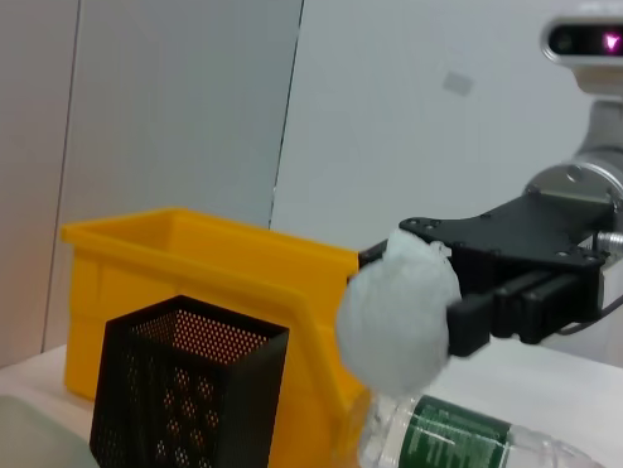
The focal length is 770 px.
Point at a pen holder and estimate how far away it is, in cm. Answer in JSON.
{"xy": [187, 397], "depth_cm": 36.0}
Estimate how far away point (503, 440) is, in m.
0.443
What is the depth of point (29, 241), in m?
0.575
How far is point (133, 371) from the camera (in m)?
0.372
